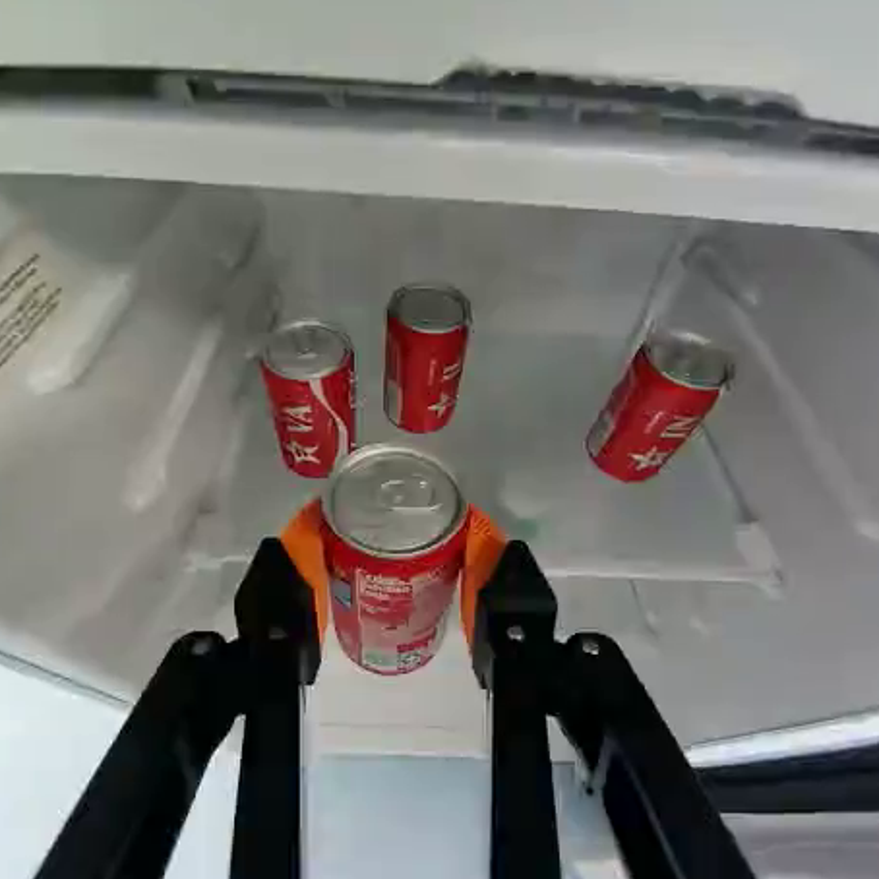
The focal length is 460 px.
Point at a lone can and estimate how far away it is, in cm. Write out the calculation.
Position in the image: (653, 415)
Opposite edges: (610, 476), (702, 338)
Size in pixels = √((702 - 610)² + (476 - 338)²) = 166 px
Physical size ≈ 10.9 cm
Distance from the camera = focal length · physical size / size in pixels = 460 · 10.9 / 166 = 30.2 cm
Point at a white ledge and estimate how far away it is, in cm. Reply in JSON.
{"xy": [440, 182], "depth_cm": 12.2}
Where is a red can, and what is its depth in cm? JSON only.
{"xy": [395, 591], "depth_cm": 16.5}
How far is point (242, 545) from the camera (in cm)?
30.1
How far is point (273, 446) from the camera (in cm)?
35.8
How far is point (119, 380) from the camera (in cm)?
21.2
